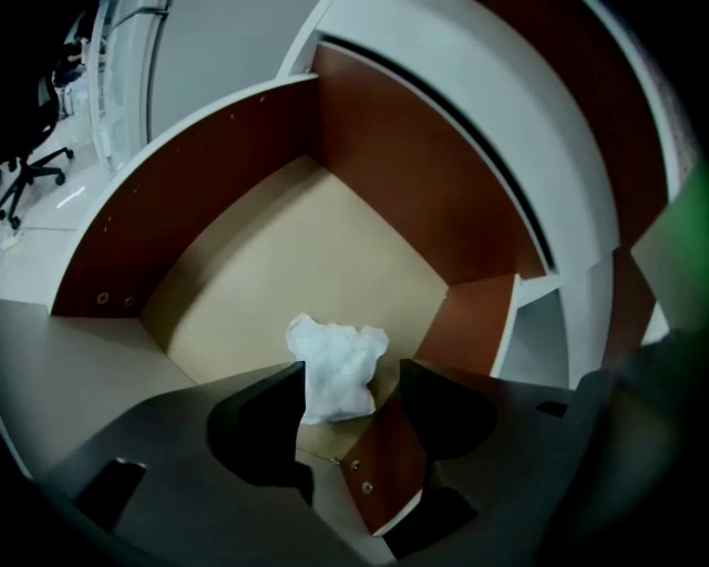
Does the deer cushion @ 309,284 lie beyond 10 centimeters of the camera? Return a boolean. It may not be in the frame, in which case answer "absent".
absent
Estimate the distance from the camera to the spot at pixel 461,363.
13.5 centimeters
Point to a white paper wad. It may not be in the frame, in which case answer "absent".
335,367
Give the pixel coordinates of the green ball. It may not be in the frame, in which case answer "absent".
absent
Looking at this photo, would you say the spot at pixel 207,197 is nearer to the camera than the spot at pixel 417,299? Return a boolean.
true
